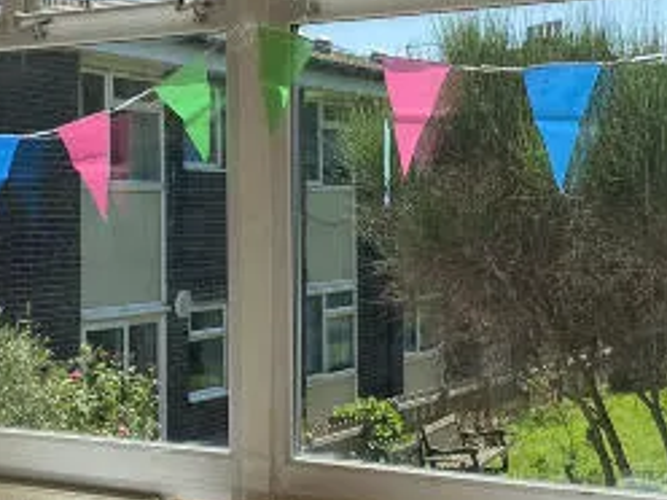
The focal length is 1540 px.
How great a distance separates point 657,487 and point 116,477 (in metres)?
1.76

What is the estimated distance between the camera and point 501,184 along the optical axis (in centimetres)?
429

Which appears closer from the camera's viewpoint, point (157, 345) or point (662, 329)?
point (662, 329)

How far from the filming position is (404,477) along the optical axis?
4.28 m

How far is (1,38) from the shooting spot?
5.23 metres

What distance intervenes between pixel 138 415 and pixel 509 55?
166cm

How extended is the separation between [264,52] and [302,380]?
969 millimetres

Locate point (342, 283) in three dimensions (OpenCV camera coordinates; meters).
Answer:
(0.03, 0.10, 4.54)

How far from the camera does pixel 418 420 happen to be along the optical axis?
438cm

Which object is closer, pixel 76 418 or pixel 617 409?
pixel 617 409

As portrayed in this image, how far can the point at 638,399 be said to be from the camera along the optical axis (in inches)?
159

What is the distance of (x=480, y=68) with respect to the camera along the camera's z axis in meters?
4.30

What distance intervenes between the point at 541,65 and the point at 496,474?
1.10 metres

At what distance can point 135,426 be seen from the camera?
4.91m

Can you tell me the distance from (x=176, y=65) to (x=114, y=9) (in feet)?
1.05

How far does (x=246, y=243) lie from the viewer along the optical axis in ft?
15.2

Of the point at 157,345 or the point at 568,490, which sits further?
the point at 157,345

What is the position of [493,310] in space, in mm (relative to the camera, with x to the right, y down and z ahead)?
(440, 170, 4288)

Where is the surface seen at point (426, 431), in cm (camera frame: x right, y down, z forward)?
(26, 52, 435)

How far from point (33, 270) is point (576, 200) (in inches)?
77.8

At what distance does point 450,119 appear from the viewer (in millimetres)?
4349
